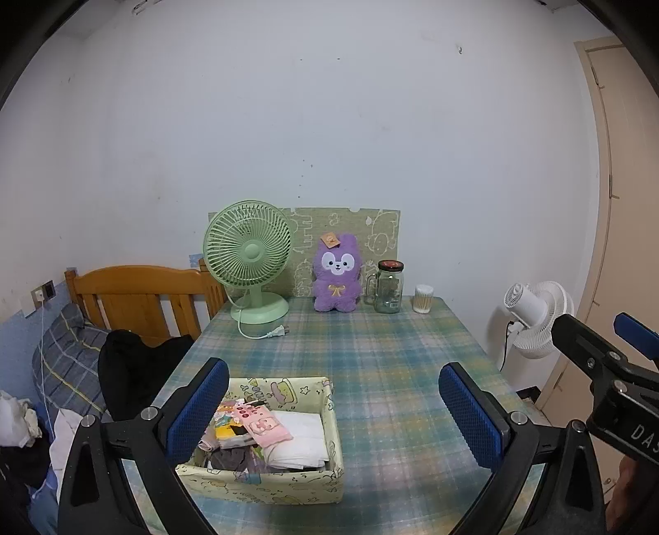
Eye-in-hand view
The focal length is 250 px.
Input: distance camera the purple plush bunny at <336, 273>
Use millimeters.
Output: About 694mm
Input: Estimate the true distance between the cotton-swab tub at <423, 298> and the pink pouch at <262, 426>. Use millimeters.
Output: About 576mm
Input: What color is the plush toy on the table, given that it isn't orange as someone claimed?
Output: Purple
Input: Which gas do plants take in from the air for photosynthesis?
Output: Carbon dioxide
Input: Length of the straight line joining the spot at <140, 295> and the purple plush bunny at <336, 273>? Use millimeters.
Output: About 760mm
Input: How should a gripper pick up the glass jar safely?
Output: Grip it gently but firmly around the body and keep it upright so it doesn't slip and break.
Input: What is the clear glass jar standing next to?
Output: The glass jar is next to the plush toy on the table.
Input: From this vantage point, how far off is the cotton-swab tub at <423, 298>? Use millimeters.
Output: About 700mm
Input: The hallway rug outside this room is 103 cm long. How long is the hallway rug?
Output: 103 cm
